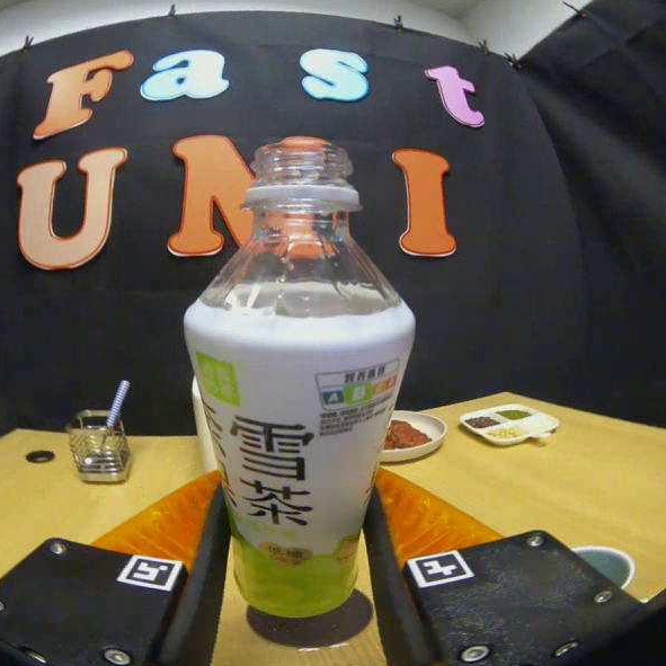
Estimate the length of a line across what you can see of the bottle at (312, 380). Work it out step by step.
Physical size ≈ 5.2 cm
Endpoints: (189, 351), (395, 400)
Size in the image = √((395 − 189)² + (400 − 351)²) = 212 px
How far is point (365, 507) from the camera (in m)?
0.109
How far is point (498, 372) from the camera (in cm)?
87.0
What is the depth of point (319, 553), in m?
0.101
